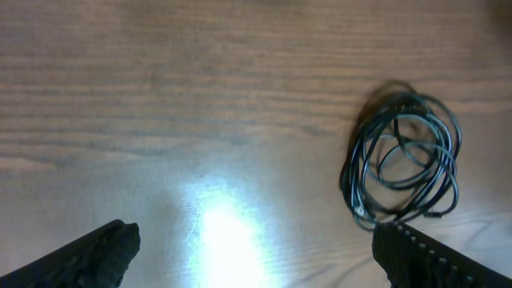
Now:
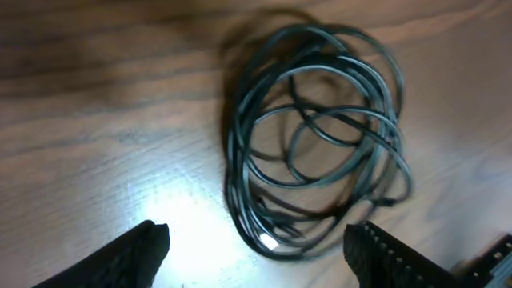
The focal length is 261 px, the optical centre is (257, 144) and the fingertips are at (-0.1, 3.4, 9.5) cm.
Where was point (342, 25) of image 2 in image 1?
[429, 96]
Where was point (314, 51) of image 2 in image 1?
[413, 108]
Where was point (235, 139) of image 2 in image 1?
[361, 144]
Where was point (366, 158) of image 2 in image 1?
[429, 180]
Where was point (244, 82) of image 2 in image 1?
[372, 116]
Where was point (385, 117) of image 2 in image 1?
[448, 152]
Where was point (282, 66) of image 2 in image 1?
[395, 111]
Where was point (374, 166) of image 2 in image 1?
[433, 185]
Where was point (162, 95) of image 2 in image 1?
[330, 113]
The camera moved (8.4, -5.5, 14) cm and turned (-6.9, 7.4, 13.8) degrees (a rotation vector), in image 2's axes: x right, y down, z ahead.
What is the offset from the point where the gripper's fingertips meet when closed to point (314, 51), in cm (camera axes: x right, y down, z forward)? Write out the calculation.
In image 1: (413, 108)
Lens distortion: small
Without the rotation = (413, 108) rotated by (6.9, -7.4, -13.8) degrees = (359, 47)
Parallax in x = 359 - 314 = 45 px
Pixels from centre = 359 - 257 = 102 px
Depth = (focal length · move right - pixels from centre · move ahead) / parallax = (261 · 8.4 - 102 · 14) / 45 = (2192.4 - 1428) / 45 = 764.4 / 45 = 17.0 cm
Right of the camera = (x - centre x) · depth / focal length = (314 - 257) · 17.0 / 261 = 3.7 cm
Down from the camera = (y - centre y) · depth / focal length = (51 - 144) · 17.0 / 261 = -6.1 cm
Offset = (right, down, depth) - fingertips = (3.7, -6.1, 17.0) - (-0.1, 3.4, 9.5) = (3.8, -9.5, 7.5) cm
Between the fingers? no
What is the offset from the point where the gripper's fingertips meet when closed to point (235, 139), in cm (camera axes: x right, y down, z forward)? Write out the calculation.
In image 1: (361, 144)
Lens distortion: small
Without the rotation = (361, 144) rotated by (6.9, -7.4, -13.8) degrees = (318, 93)
Parallax in x = 318 - 235 = 83 px
Pixels from centre = 318 - 257 = 61 px
Depth = (focal length · move right - pixels from centre · move ahead) / parallax = (261 · 8.4 - 61 · 14) / 83 = (2192.4 - 854) / 83 = 1338.4 / 83 = 16.1 cm
Right of the camera = (x - centre x) · depth / focal length = (235 - 257) · 16.1 / 261 = -1.4 cm
Down from the camera = (y - centre y) · depth / focal length = (139 - 144) · 16.1 / 261 = -0.3 cm
Offset = (right, down, depth) - fingertips = (-1.4, -0.3, 16.1) - (-0.1, 3.4, 9.5) = (-1.3, -3.7, 6.6) cm
Between the fingers? no
